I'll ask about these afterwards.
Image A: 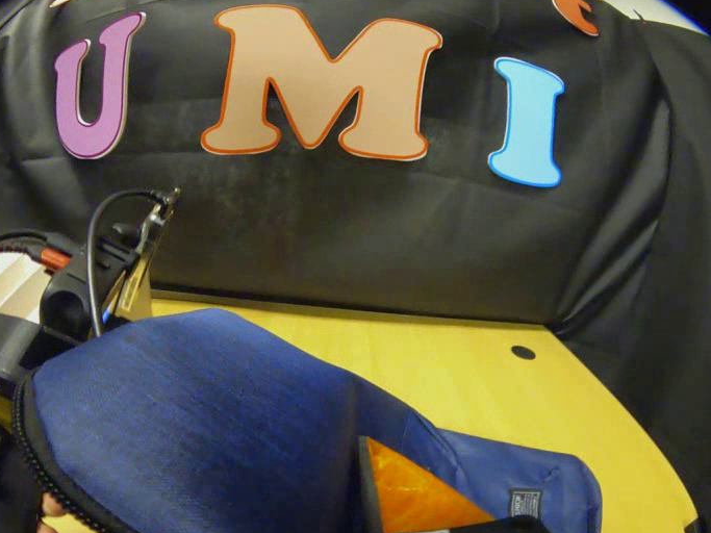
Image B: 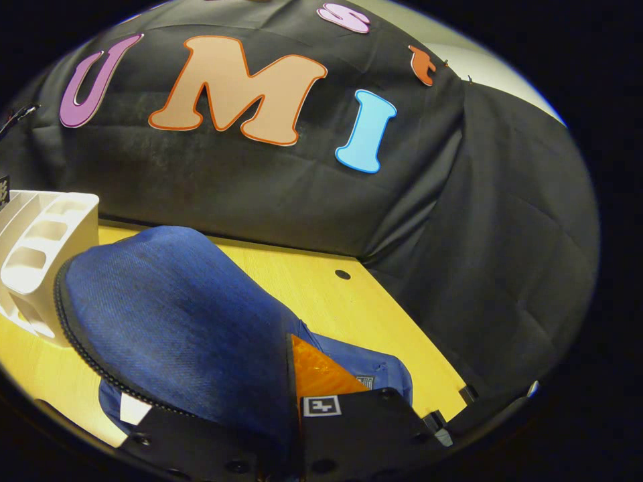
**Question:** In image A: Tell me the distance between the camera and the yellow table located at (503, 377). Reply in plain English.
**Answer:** Close to 49.8 centimetres.

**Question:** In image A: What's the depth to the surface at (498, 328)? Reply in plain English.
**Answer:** Roughly 68.1 centimetres.

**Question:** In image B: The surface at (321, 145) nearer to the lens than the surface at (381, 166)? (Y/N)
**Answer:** Y.

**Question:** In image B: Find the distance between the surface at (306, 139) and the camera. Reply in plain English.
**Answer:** 50.8 centimetres.

